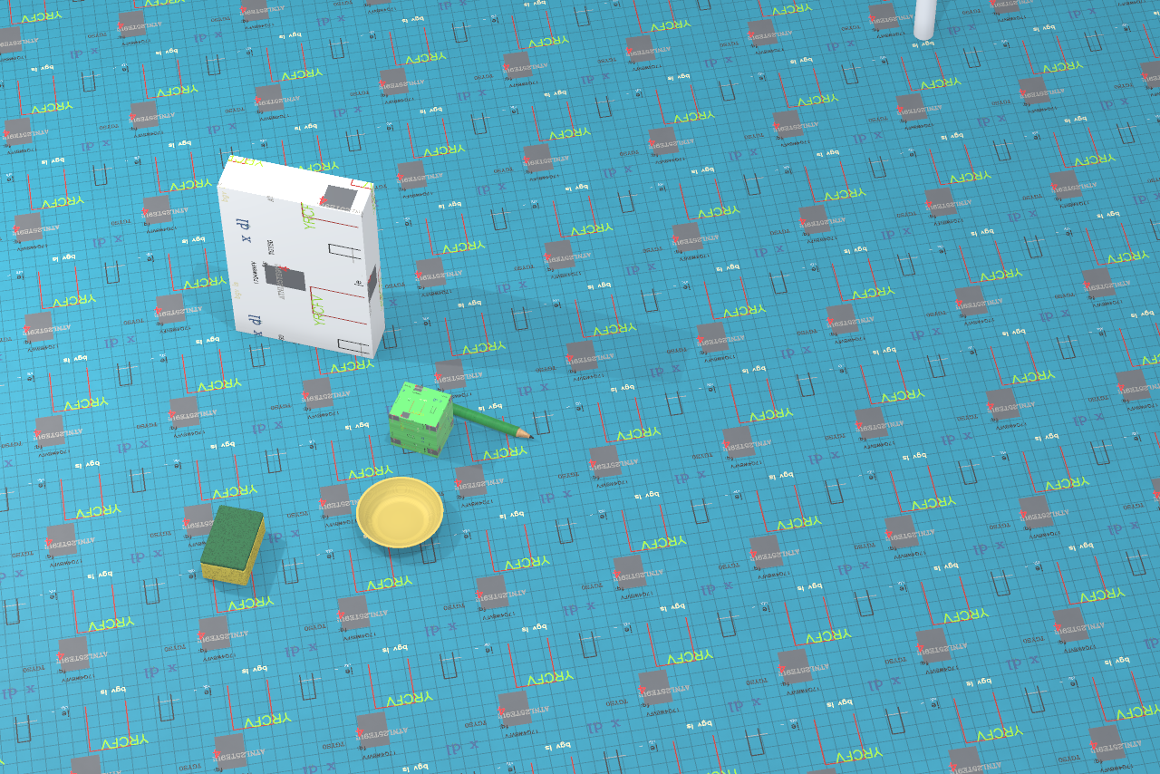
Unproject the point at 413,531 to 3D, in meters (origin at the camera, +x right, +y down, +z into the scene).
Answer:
(-0.210, 0.182, 4.595)

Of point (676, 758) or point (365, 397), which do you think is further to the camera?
point (365, 397)

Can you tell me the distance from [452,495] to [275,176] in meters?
0.463

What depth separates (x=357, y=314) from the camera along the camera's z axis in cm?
470.1

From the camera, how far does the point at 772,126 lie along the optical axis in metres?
5.011

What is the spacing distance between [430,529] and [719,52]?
90.8 cm

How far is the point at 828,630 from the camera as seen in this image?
14.780 ft

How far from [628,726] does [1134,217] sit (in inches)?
41.65

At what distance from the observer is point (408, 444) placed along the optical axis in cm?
466.8

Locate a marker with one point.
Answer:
[489,421]

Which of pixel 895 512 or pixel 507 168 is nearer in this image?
pixel 895 512

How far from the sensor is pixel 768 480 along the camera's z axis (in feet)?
15.238

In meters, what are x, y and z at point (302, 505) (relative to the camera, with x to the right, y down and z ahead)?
(-0.353, 0.150, 4.626)

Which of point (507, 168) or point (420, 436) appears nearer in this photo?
point (420, 436)

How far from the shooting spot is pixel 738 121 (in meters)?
5.016

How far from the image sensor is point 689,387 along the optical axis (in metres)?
4.737

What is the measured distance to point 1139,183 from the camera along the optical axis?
4943 mm

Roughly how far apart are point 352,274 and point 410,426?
20.8cm
